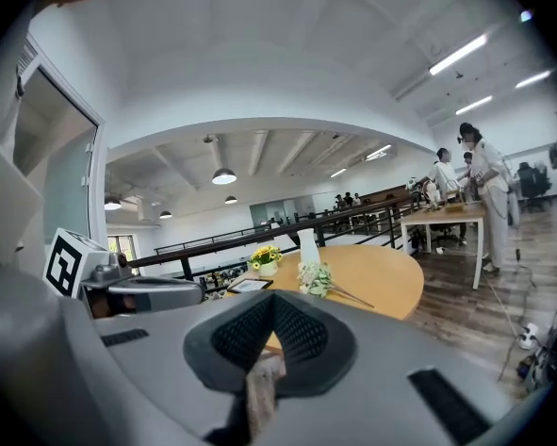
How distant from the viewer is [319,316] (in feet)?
0.205

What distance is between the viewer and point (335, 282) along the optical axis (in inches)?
20.02

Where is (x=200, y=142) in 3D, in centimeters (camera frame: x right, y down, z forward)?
(-192.2, -198.6, 295.2)

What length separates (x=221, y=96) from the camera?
3.495 ft

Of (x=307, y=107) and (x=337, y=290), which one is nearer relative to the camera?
(x=337, y=290)

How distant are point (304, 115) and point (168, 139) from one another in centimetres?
144.1

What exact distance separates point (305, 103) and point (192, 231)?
5925mm

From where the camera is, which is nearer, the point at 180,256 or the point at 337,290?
the point at 337,290

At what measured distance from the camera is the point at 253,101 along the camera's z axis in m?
1.160

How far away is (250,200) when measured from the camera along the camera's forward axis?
570.9 centimetres

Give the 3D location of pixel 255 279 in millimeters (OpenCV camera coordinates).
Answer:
(-115, 291, 693)

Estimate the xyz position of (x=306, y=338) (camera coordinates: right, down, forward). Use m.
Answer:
(0.015, 0.061, 0.063)

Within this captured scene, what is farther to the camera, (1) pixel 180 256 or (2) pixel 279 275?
(1) pixel 180 256

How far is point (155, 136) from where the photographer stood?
949mm

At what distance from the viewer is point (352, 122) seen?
1.527 meters

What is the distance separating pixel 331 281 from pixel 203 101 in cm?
174.5

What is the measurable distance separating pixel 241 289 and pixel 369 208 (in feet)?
5.510

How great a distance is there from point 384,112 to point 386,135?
0.544 m

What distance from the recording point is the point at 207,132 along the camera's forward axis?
118.3 cm

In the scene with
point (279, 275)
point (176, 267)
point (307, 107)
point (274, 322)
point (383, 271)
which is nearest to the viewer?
point (274, 322)

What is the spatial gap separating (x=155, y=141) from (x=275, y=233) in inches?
58.74

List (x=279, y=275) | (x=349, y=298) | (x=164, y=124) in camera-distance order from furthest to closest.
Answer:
(x=164, y=124) > (x=279, y=275) > (x=349, y=298)

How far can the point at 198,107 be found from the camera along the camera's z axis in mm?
1011
